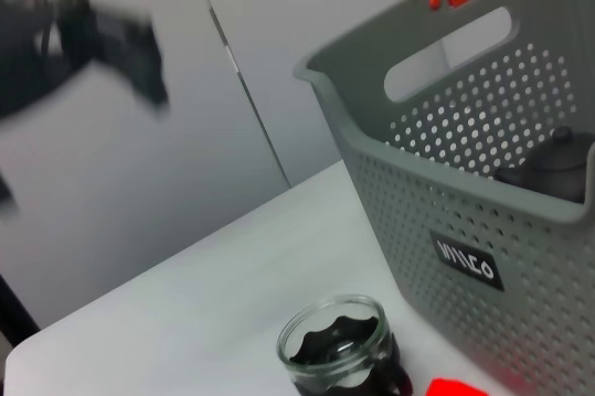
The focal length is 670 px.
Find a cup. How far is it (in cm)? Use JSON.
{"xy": [337, 348], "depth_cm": 46.5}
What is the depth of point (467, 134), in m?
0.513
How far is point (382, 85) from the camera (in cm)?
47.9
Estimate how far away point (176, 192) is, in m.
0.875
